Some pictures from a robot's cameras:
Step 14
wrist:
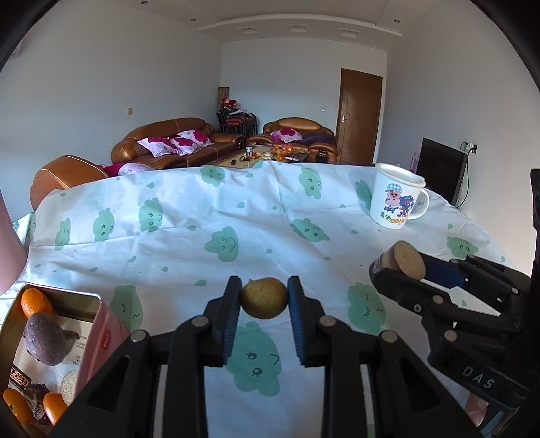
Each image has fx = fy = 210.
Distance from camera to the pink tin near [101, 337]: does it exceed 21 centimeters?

No.

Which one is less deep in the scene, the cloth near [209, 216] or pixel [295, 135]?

cloth near [209, 216]

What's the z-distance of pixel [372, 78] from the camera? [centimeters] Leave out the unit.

286.9

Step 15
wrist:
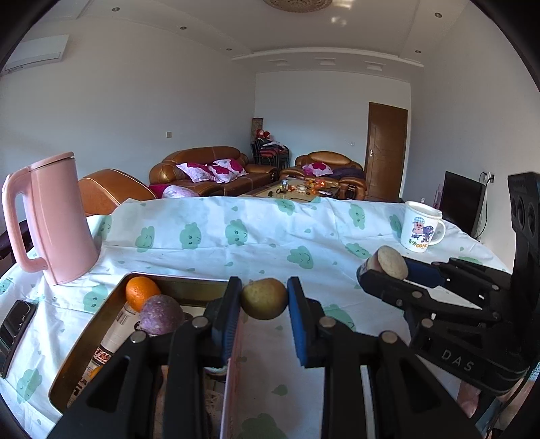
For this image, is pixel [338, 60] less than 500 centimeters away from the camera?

Yes.

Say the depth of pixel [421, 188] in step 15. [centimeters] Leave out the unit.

277.3

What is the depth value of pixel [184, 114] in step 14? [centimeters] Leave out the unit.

298.6

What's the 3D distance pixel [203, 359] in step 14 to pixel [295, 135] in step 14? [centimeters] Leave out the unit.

357.9

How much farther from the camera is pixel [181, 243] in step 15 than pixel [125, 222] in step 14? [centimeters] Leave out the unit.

9.6

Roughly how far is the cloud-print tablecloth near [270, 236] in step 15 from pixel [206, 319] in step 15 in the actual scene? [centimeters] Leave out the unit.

33.7

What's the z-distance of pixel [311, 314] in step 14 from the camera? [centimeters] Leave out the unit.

8.4

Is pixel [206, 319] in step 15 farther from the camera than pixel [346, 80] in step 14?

No.

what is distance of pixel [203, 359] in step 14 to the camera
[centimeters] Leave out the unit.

6.4

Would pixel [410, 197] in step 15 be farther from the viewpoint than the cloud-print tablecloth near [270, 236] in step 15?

Yes.

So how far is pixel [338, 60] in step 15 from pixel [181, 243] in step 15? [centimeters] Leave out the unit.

435.0

